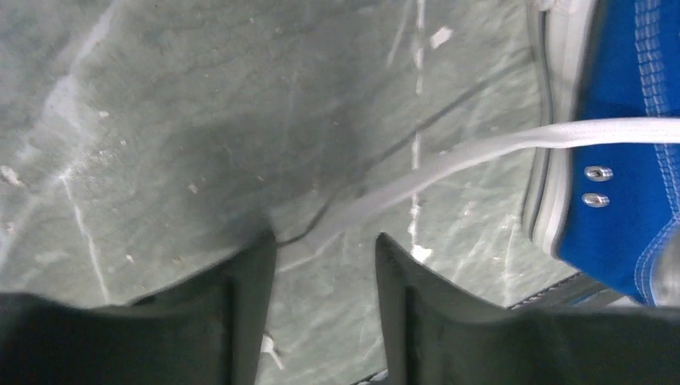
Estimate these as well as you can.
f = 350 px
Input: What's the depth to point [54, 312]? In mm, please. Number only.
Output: 37
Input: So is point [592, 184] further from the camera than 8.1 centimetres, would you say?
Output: Yes
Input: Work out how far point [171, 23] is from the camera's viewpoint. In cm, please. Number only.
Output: 9.3
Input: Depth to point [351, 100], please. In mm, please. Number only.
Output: 128
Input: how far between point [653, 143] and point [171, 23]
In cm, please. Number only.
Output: 17.0
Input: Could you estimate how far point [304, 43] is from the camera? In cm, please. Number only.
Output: 10.9
